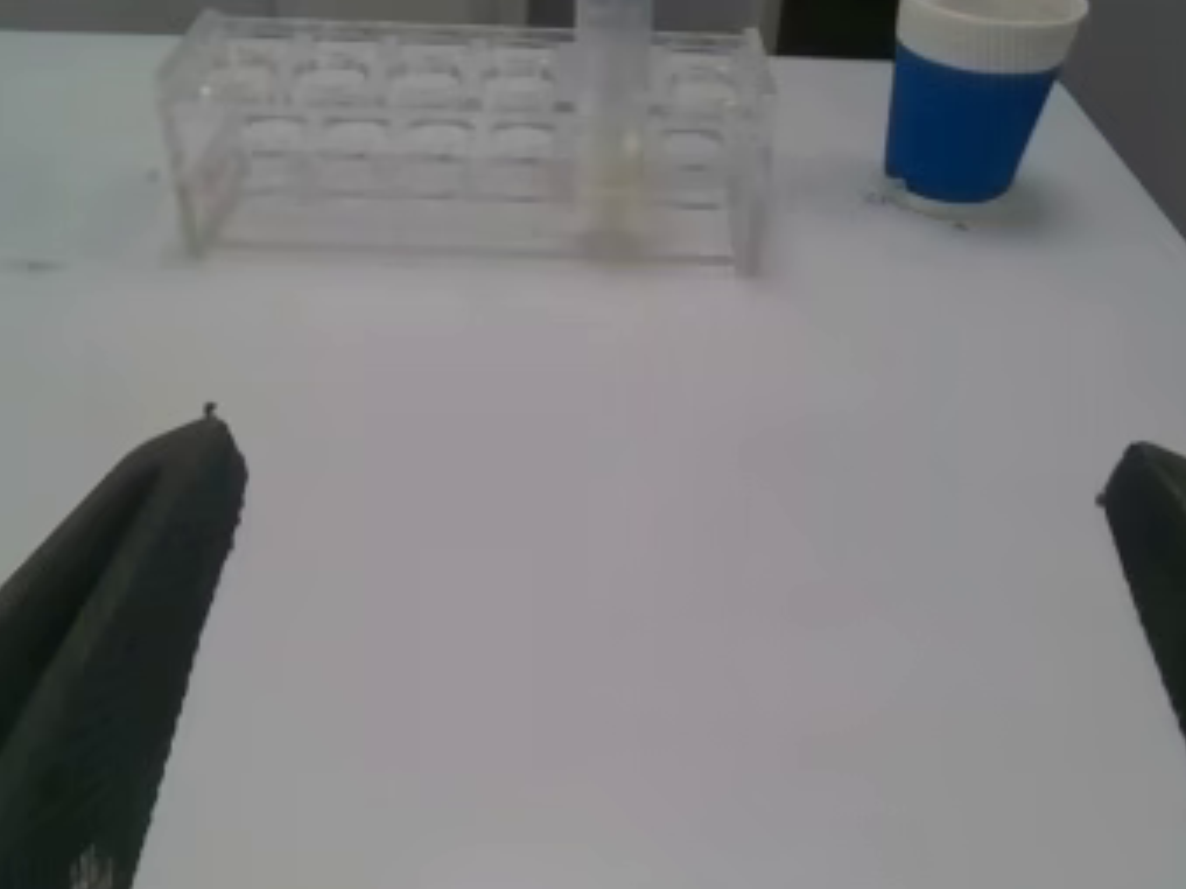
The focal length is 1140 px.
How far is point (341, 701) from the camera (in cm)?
30.6
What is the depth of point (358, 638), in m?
0.321
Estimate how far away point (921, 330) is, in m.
0.444
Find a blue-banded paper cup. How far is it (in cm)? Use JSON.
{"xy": [981, 40], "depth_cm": 45.7}
